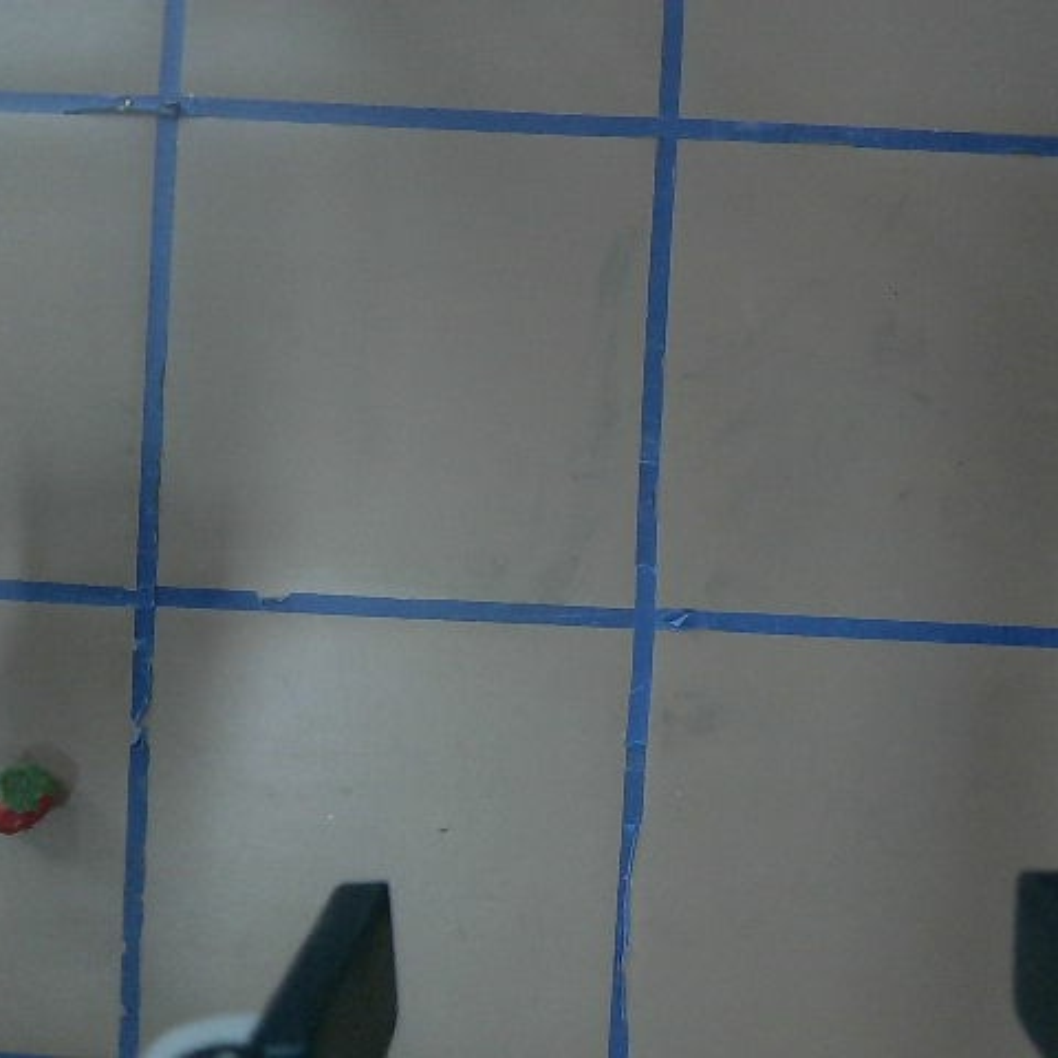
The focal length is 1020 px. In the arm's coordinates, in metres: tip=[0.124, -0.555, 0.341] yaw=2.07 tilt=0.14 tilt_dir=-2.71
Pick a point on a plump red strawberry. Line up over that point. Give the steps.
Plump red strawberry: at (23, 794)
Where the gripper would land: (648, 675)
Offset right in the picture ≈ -0.297 m
Offset up in the picture ≈ -0.047 m
Picture right, in the arm's axes = (cos(yaw), sin(yaw)) = (cos(2.07), sin(2.07)) = (-0.479, 0.878)
Picture up, in the arm's axes = (-sin(yaw), cos(yaw)) = (-0.878, -0.479)
Move = offset right × picture right + offset up × picture up = -0.297 × (-0.479, 0.878) + (-0.047) × (-0.878, -0.479) = (0.184, -0.238) m
Goal = tip + move = (0.124, -0.555) + (0.184, -0.238) = (0.308, -0.793) m
Distance to move = √(0.184² + (-0.238)²) = 0.301 m
Lined up before moving (within 0.02 m)? 0.301 ≥ 0.02, so no
